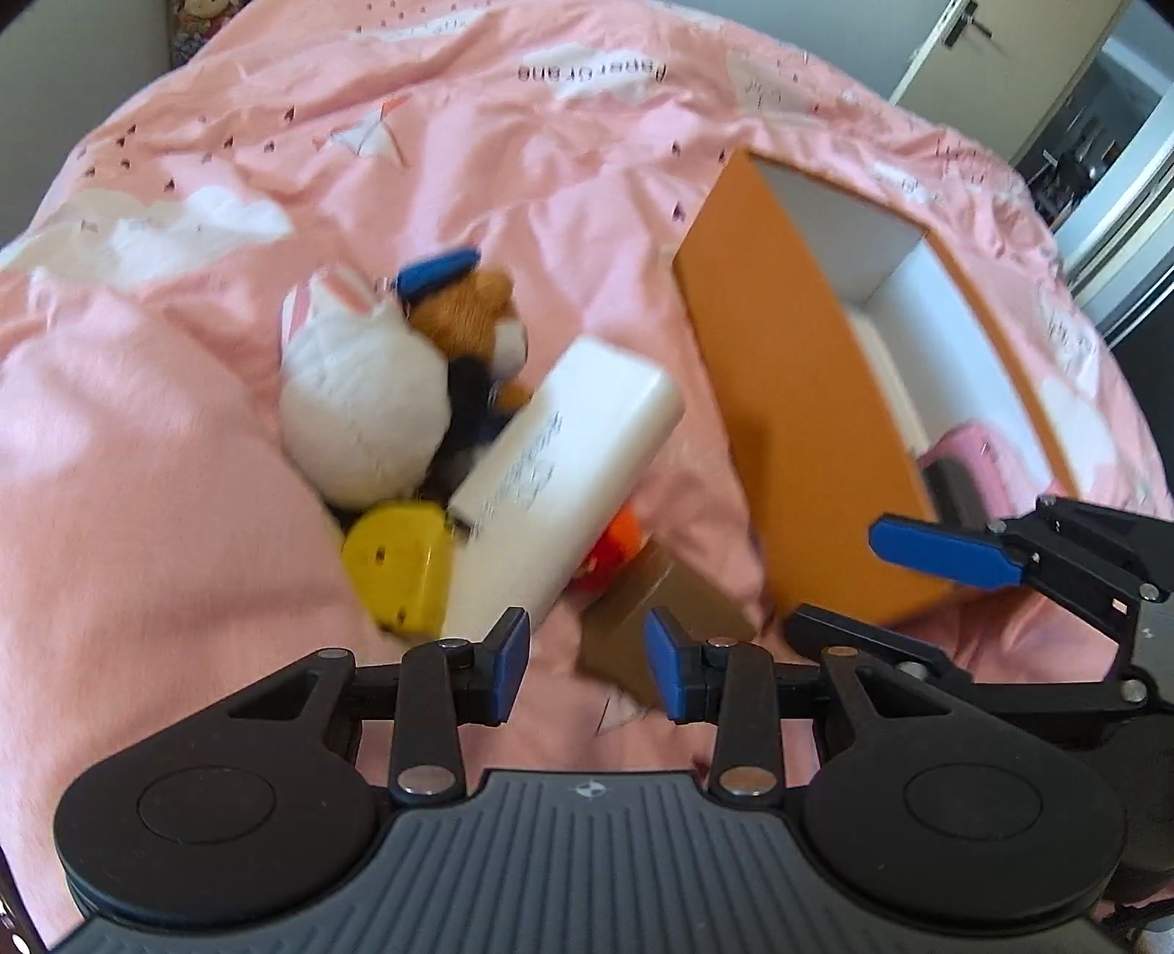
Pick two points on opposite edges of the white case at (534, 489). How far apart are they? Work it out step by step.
Actual size ≈ 6.2 cm
Opposite edges: (485, 455), (599, 534)
Size in the image = sqrt((599 - 485)^2 + (534 - 455)^2) = 139 px
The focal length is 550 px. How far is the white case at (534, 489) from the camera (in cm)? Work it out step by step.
Depth = focal length * actual size / size in the image = 550 * 6.2 / 139 = 24.5 cm
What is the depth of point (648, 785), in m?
0.060
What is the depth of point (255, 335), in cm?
21.8
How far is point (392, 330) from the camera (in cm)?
21.5
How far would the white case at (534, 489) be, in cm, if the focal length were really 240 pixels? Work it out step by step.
Depth = focal length * actual size / size in the image = 240 * 6.2 / 139 = 10.7 cm
